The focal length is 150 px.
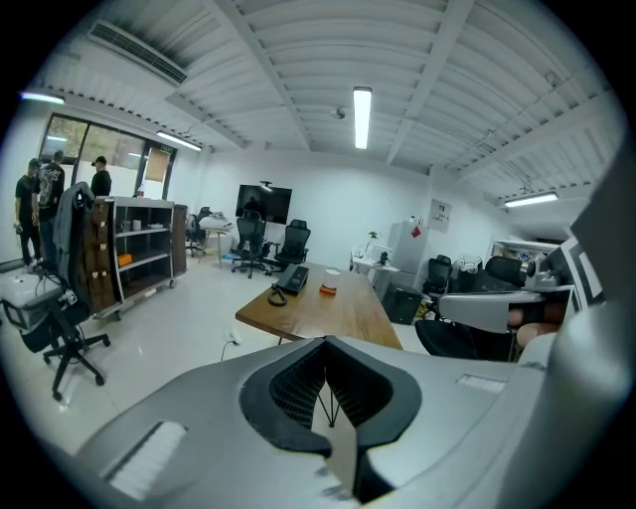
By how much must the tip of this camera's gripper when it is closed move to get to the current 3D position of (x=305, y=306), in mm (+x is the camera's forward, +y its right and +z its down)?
(496, -68, 157)

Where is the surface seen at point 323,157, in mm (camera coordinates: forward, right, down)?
(2699, 70, -1987)

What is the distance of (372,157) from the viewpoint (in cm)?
253.2

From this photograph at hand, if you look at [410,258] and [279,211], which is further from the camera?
[279,211]

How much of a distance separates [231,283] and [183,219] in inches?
42.43

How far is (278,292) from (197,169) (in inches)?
185.60

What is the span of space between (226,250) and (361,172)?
331.2 cm

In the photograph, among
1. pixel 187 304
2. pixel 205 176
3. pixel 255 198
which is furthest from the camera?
pixel 205 176

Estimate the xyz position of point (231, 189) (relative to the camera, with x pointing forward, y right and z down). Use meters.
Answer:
(3.115, -2.124, -1.605)

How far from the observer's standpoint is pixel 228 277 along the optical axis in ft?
6.991

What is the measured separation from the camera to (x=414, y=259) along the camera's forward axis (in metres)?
2.173

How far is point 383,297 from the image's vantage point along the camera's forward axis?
217.0 centimetres

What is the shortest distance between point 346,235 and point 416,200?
1.523m

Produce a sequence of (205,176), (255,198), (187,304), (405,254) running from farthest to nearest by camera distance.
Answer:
1. (205,176)
2. (255,198)
3. (405,254)
4. (187,304)

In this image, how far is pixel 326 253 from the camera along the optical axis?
2927 millimetres

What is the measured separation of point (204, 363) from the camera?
0.754m

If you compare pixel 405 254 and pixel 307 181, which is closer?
pixel 405 254

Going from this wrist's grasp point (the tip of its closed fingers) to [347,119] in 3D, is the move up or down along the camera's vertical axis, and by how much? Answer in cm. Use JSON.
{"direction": "up", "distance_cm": 215.3}

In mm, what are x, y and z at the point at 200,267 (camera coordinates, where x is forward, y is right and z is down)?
(2181, -2056, 199)

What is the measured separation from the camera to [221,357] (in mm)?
858

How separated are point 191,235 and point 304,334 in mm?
3383

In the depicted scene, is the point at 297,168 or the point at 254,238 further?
the point at 297,168

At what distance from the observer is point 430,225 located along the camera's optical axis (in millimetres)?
2322

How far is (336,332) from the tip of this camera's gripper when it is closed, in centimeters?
42.8

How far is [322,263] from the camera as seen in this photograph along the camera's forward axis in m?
2.981

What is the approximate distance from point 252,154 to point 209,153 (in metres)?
1.532

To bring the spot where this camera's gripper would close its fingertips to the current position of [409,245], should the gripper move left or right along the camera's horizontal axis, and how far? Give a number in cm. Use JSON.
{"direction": "right", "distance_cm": 139.7}
